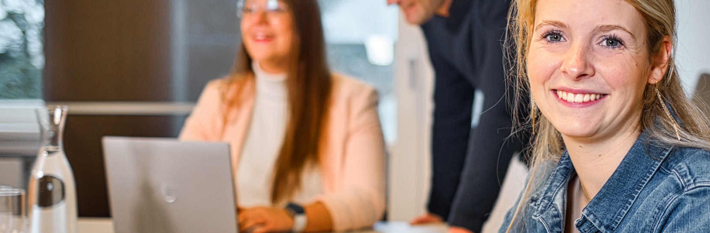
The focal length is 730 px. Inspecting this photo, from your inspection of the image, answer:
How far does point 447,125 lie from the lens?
82.8 inches

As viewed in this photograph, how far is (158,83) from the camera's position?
2991mm

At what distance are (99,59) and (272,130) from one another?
1181 millimetres

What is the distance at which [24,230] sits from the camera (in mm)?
1358

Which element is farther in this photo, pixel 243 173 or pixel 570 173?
pixel 243 173

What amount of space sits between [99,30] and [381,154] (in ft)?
5.18

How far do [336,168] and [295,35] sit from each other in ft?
1.31

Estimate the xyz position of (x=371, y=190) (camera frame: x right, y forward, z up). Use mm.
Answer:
(42, 1822, -184)

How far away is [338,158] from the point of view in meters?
1.98

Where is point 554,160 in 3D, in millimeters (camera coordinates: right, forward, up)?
(265, 964, -58)

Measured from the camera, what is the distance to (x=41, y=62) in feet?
10.1

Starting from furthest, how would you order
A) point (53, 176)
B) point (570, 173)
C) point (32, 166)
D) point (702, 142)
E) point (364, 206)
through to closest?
point (32, 166)
point (364, 206)
point (53, 176)
point (570, 173)
point (702, 142)

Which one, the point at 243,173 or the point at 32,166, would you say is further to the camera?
the point at 32,166

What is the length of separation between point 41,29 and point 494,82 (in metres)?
2.23

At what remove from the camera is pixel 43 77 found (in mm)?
3004

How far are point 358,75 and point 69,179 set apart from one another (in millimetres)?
1777

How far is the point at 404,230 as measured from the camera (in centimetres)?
166

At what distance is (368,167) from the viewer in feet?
6.16

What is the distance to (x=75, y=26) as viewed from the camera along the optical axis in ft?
9.77

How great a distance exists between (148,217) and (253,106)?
73 cm

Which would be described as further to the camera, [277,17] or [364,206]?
[277,17]

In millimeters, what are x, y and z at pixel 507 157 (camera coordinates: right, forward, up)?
(297, 1414, -79)

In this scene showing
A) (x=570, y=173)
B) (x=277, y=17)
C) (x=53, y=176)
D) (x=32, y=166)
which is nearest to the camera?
(x=570, y=173)
